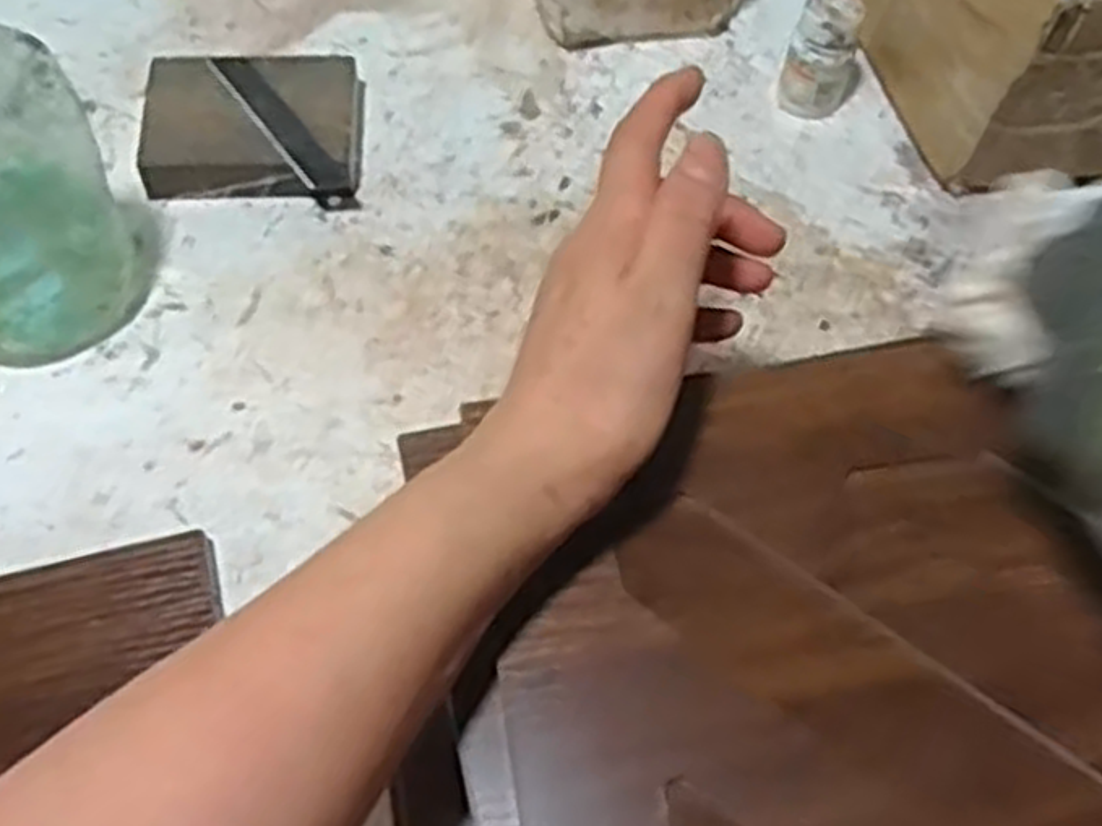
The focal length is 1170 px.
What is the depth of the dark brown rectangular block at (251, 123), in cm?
56.5
